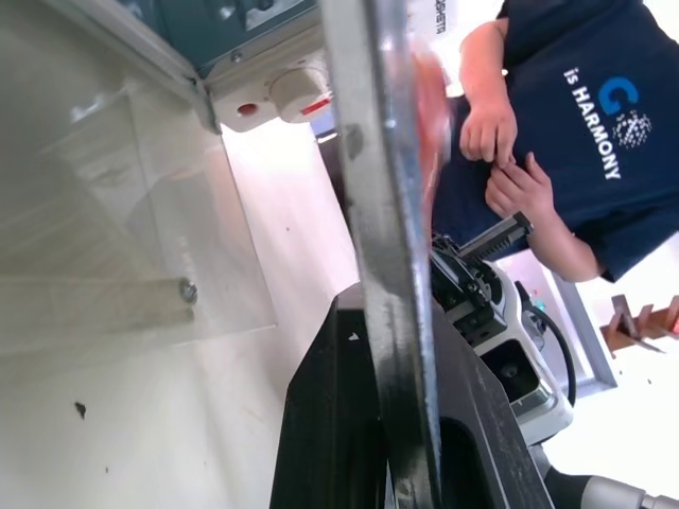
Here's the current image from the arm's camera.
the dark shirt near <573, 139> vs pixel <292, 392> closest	Pixel <292, 392>
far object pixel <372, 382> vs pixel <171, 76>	Pixel <171, 76>
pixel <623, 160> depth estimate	73.2 cm
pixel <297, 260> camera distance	39.0 cm
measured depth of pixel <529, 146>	74.7 cm
